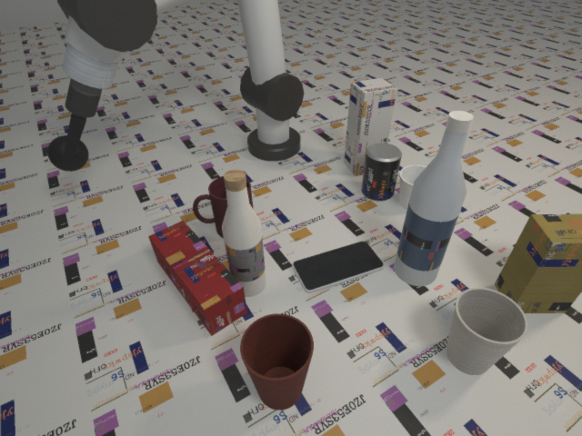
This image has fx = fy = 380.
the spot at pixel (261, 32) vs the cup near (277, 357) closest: the cup near (277, 357)
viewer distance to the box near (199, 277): 58.9 cm
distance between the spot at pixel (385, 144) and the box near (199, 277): 48.2 cm
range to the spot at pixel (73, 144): 64.6 cm
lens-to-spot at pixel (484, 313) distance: 54.1 cm
